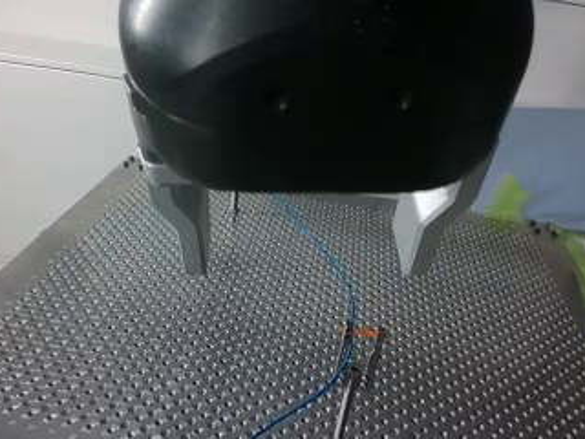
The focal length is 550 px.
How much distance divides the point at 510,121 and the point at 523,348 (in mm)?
816

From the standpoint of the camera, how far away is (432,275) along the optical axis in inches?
33.08

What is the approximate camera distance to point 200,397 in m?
0.565

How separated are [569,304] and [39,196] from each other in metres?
1.531

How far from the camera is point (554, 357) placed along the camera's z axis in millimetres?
703

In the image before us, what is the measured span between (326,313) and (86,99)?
1.145 meters

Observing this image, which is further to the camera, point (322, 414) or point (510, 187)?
point (510, 187)

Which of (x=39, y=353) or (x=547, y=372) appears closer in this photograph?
(x=39, y=353)

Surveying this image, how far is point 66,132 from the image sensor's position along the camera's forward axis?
1.618 metres

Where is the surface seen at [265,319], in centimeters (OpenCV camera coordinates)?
(-3.3, 12.6, 69.6)

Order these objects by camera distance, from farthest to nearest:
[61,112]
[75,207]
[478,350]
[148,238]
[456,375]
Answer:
[61,112] > [75,207] > [148,238] > [478,350] > [456,375]

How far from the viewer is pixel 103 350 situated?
0.608 meters

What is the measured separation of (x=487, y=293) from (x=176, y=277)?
1.457 feet

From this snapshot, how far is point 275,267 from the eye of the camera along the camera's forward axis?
31.60 inches

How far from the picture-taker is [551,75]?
1.477 meters

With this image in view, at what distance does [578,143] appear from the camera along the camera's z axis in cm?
129.5

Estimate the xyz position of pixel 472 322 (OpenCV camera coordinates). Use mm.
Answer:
(237, 137, 745)
